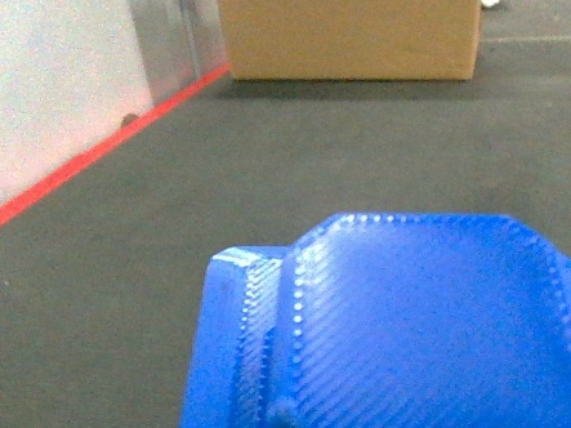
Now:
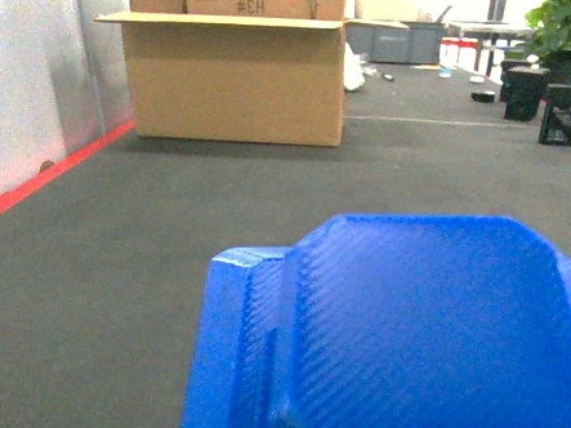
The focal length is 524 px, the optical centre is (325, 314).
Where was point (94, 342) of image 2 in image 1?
[115, 373]
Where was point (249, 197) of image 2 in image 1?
[349, 154]
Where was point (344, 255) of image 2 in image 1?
moved
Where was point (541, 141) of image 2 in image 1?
out of view
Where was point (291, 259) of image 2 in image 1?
moved
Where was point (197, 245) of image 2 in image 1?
[272, 221]
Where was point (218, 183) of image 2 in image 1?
[314, 136]
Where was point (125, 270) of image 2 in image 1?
[180, 260]
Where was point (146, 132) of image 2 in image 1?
[241, 74]
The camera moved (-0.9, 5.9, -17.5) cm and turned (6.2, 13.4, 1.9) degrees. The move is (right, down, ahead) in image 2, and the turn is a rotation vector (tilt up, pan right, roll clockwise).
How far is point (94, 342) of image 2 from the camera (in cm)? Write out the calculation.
Same point in image 1: (115, 373)
Lens distortion: small
With the camera's turn undone = (115, 373) rotated by (-6.2, -13.4, -1.9) degrees = (-48, 454)
Disparity in x = -48 - 94 = -142 px
Pixels from centre = -48 - 325 = -373 px
Depth = (focal length * move right - pixels from centre * move ahead) / disparity = (524 * (-0.9) - (-373) * (-17.5)) / (-142) = (-471.6 - 6527.5) / (-142) = -6999.1 / (-142) = 49.3 cm
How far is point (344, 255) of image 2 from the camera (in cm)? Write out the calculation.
Same point in image 1: it moved, so can't triangulate
Depth by eye: about 8.4 cm
